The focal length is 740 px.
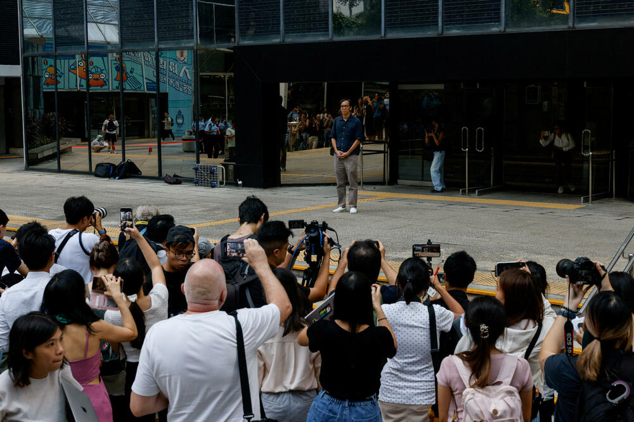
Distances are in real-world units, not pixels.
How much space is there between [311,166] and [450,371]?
16.4 metres

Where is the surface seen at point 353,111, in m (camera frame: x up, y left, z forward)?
(2.52, -0.93, 18.91)

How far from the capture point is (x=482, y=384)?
132 inches

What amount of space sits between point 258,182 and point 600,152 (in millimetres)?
7717

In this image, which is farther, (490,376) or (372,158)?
(372,158)

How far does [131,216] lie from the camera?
17.8ft

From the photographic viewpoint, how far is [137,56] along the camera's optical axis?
66.2ft

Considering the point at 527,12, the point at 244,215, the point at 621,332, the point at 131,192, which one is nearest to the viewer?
the point at 621,332

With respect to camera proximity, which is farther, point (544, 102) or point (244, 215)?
point (544, 102)

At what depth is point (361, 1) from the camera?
16.3 m

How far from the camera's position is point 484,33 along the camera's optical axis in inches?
584

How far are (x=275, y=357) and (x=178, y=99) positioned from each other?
1628 cm

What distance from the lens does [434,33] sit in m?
15.4

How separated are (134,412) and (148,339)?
33cm

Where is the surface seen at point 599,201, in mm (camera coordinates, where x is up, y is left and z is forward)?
(185, -5691, 14992)

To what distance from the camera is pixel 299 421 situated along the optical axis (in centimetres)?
401

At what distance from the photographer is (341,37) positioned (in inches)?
653

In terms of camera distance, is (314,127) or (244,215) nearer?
(244,215)

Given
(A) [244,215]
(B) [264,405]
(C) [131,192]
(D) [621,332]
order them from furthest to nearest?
(C) [131,192]
(A) [244,215]
(B) [264,405]
(D) [621,332]

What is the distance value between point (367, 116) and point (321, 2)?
125 inches

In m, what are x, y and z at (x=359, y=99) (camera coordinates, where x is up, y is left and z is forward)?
(2.83, -1.08, 18.84)

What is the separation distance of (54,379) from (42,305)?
96 cm

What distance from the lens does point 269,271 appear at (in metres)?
3.68
